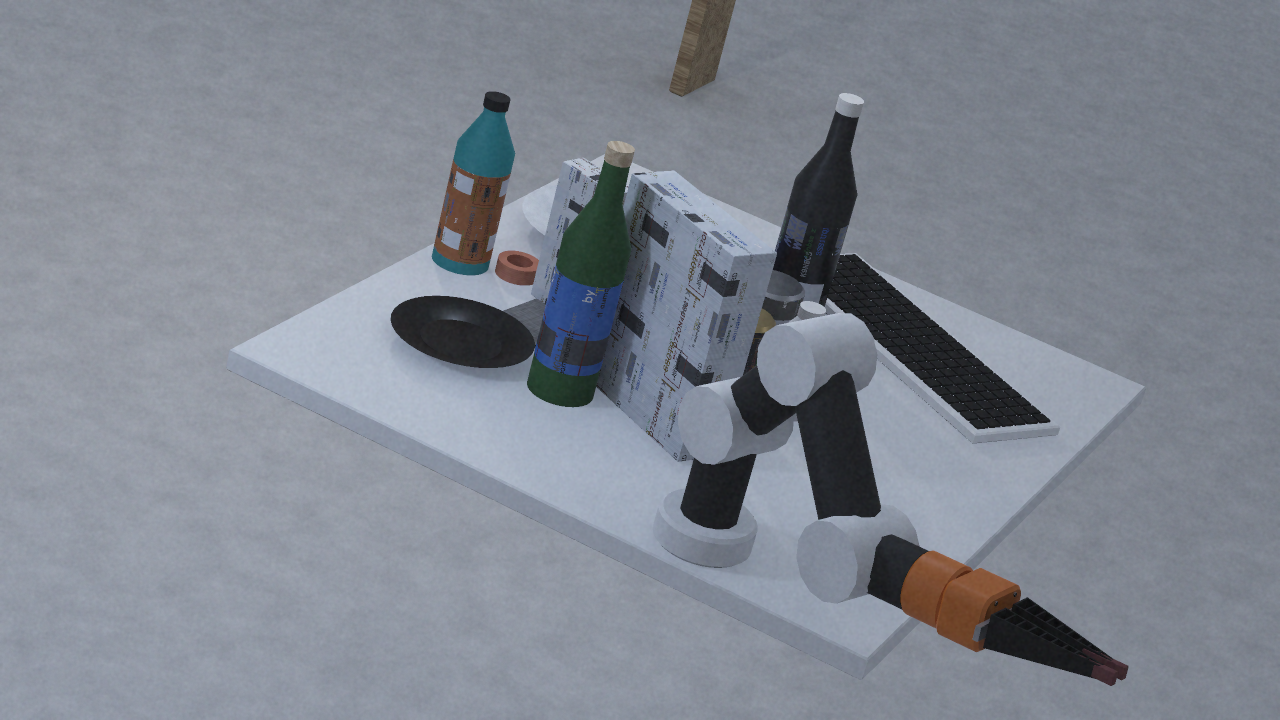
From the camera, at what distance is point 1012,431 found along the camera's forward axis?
3418 mm

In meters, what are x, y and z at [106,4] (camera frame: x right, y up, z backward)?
(-1.039, 0.693, -5.730)

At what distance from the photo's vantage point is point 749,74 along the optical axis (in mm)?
6208

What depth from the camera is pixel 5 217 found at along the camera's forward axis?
4.835m

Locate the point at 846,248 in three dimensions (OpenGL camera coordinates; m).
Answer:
(0.388, 0.209, -5.522)

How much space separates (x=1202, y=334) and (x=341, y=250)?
1.667m

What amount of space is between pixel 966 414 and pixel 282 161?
2.163 metres

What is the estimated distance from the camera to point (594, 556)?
14.170ft

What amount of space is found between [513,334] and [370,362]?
19.0cm

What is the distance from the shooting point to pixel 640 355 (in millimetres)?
3221

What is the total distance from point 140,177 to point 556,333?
2.051 metres

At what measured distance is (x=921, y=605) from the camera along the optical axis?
273.9 cm

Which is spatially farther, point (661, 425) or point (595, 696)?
point (595, 696)

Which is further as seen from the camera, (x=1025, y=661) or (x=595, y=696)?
(x=1025, y=661)

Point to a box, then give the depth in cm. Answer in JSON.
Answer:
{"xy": [680, 303], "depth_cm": 315.4}

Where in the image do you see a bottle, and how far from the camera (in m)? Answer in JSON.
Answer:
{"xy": [476, 191], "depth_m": 3.424}

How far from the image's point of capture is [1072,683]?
169.96 inches

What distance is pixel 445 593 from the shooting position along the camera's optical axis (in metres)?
4.135

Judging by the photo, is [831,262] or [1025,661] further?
[1025,661]
